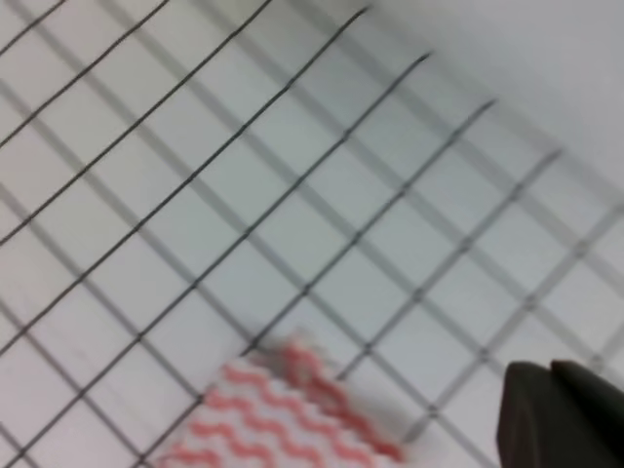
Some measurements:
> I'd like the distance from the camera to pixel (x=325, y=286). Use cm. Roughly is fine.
33
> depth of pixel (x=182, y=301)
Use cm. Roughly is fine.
33
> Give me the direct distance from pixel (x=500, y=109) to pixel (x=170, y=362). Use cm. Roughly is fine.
24
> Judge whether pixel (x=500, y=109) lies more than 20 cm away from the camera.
yes
